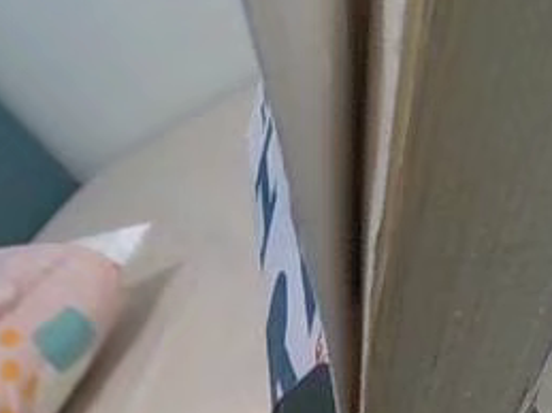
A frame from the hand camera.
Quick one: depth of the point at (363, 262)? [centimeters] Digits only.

6.3

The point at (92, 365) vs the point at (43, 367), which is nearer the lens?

point at (43, 367)

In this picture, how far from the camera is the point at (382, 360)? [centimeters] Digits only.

6.1

